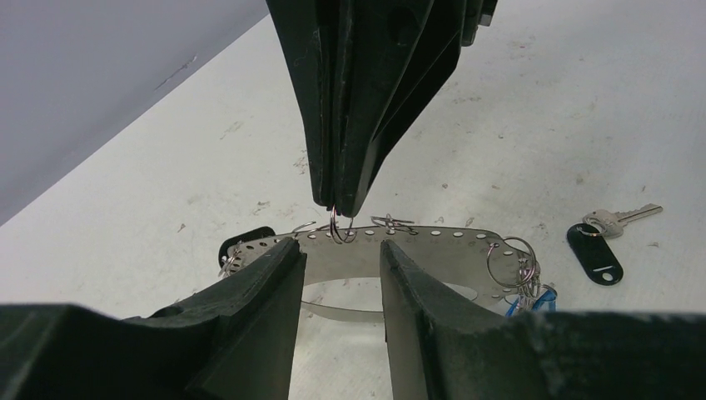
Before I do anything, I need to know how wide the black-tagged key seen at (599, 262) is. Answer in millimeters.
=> 23 mm
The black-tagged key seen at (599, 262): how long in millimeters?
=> 48 mm
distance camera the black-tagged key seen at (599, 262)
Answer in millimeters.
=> 250 mm
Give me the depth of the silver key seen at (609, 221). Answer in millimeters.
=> 267 mm
